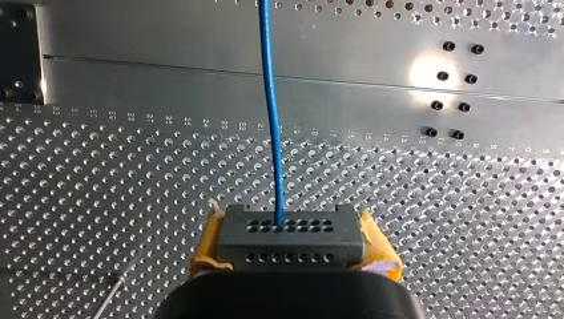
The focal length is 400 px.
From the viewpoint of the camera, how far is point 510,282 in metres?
0.502

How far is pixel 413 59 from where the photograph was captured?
1.370 feet

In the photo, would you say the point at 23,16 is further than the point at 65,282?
No

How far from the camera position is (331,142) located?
44.4 centimetres

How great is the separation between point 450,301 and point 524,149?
0.206 m

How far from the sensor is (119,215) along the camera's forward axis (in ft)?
1.534

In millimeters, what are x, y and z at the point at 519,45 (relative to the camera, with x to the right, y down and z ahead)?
(243, -129, 415)

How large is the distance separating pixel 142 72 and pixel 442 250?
15.72 inches

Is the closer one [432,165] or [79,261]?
[432,165]

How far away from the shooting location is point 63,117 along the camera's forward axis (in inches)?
17.03

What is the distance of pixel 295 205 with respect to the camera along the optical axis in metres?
0.467

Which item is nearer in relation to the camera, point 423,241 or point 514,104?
point 514,104

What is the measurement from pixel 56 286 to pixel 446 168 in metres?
0.488

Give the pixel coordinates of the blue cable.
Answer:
(269, 100)

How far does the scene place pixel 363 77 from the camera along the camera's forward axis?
423 millimetres

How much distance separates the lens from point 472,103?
1.419 ft

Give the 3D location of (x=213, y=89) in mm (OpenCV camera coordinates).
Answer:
(-75, -86, 425)

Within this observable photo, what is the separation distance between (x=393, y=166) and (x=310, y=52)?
0.516ft
